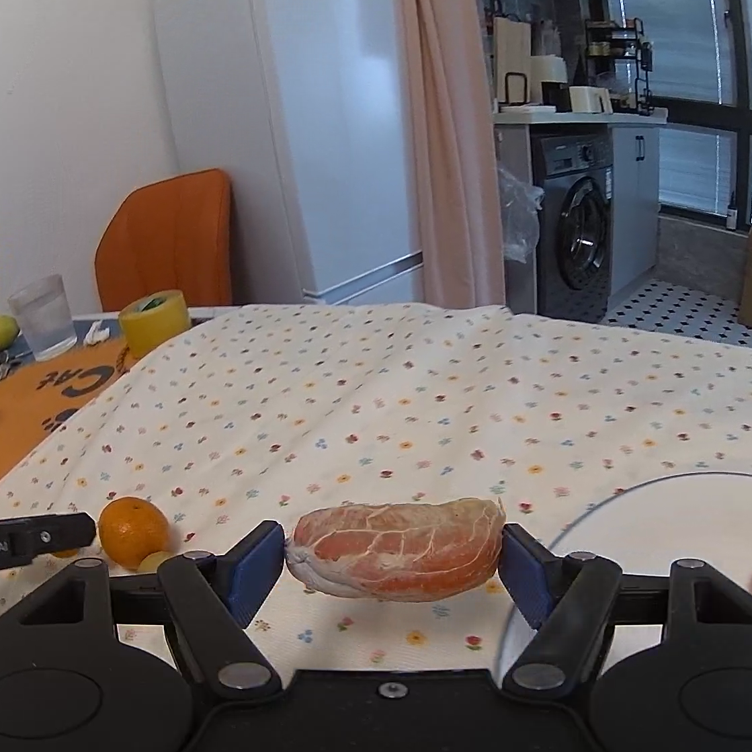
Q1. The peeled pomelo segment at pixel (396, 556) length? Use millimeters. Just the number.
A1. 57

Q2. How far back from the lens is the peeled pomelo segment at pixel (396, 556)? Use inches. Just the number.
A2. 5.0

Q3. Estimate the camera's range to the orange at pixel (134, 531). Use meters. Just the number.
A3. 0.238

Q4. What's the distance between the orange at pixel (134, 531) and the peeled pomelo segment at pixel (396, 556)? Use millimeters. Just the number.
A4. 182

